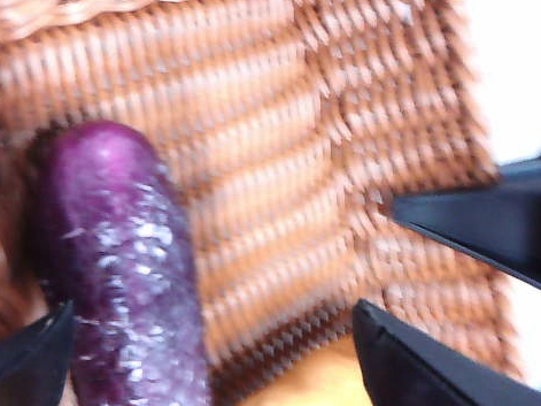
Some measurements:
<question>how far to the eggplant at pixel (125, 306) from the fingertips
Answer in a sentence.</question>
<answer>It's 2.5 cm.</answer>
